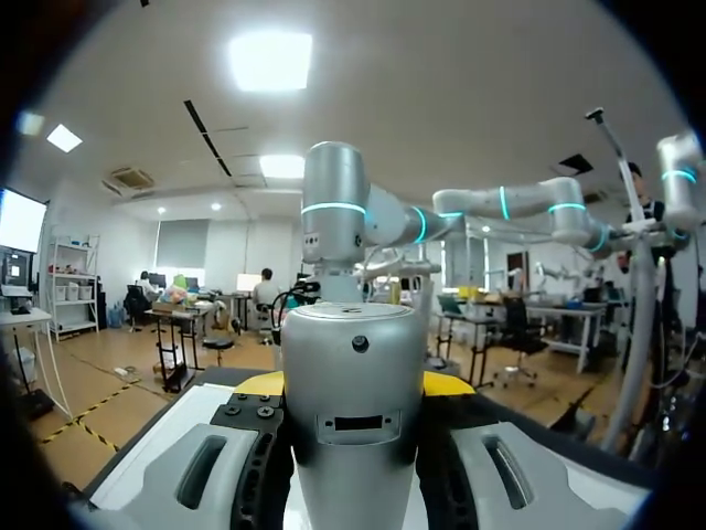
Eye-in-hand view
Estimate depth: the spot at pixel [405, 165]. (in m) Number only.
2.93

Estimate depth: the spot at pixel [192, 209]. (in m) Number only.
3.78

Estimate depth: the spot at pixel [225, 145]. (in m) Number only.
2.19

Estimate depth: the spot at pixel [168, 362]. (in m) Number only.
1.72

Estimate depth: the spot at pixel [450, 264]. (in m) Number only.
4.92

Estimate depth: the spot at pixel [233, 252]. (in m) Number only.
4.38

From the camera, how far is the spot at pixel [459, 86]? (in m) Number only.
1.37

